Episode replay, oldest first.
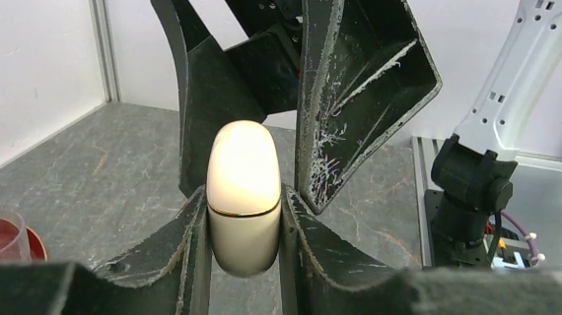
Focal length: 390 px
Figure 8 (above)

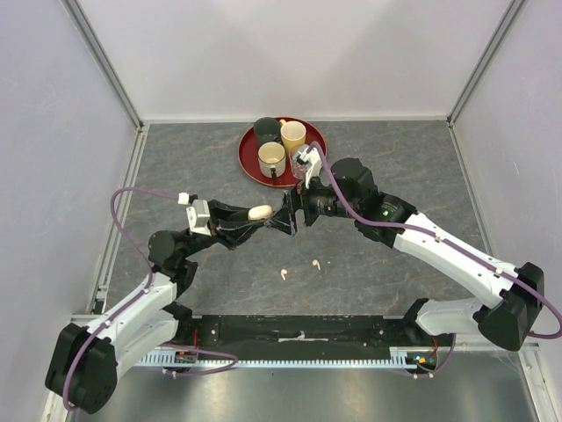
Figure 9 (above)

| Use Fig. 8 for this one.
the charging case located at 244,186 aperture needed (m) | 0.023 |
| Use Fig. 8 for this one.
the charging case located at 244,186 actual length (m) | 0.050 |
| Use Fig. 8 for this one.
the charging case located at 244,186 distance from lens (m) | 0.110 |
